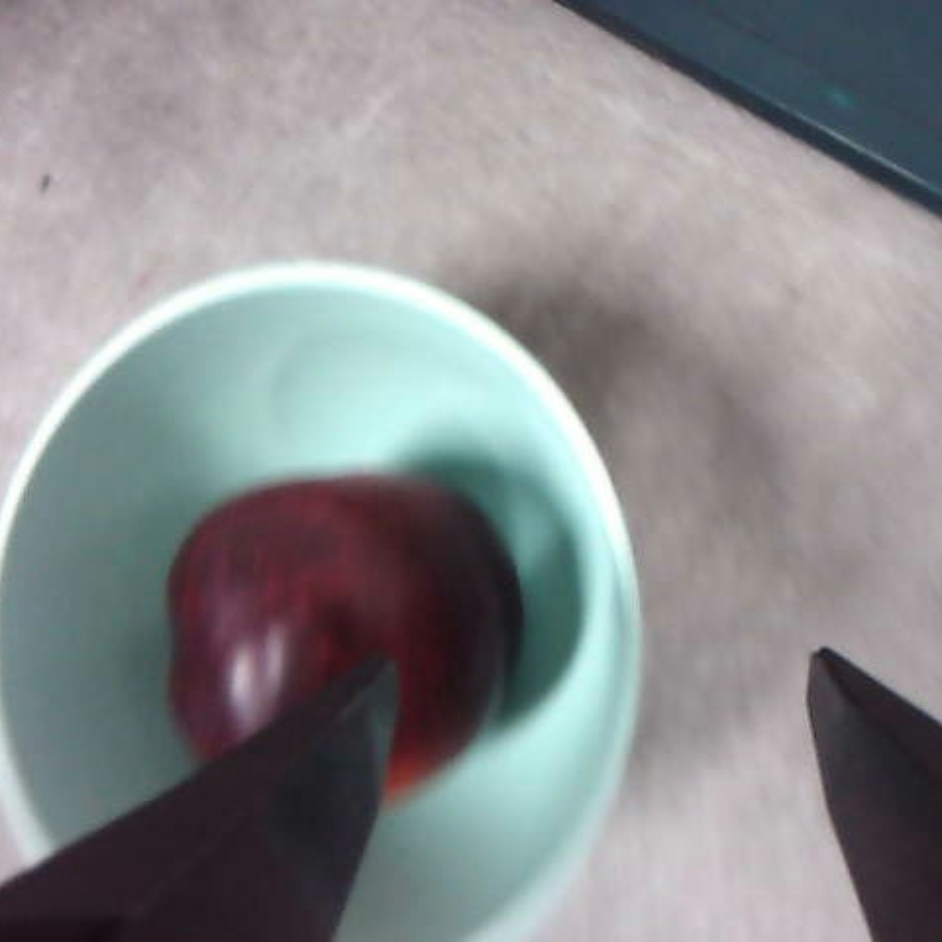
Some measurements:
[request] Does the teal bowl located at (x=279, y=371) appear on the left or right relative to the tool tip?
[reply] Left
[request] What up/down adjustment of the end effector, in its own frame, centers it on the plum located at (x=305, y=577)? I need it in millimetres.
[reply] Up: 3 mm
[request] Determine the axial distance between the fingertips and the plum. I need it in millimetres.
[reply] 24 mm
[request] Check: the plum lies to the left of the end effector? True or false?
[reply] True
